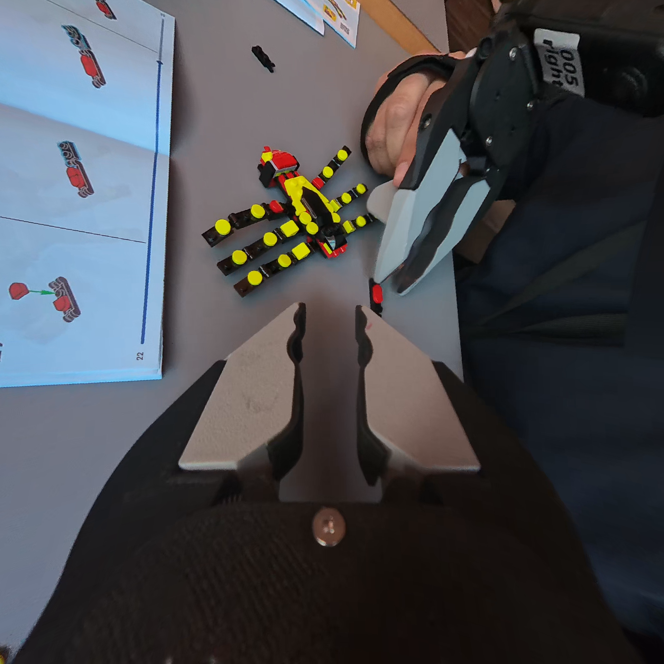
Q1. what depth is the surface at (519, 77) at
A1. Around 17.1 cm.

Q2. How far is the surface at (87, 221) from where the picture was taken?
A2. Around 12.9 cm.

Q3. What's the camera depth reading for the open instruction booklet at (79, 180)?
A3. Around 13.2 cm.

